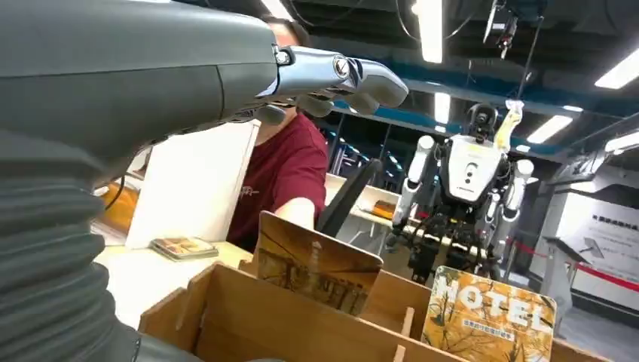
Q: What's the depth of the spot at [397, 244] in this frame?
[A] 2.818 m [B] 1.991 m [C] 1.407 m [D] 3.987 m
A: B
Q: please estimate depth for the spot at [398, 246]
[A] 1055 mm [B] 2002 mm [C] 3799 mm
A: B
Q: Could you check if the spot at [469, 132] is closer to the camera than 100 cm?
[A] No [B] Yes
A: A
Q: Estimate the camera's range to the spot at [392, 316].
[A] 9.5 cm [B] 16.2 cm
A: B
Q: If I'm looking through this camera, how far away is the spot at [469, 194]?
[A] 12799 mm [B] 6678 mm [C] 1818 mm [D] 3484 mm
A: C
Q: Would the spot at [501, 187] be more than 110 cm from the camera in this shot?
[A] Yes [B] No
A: A
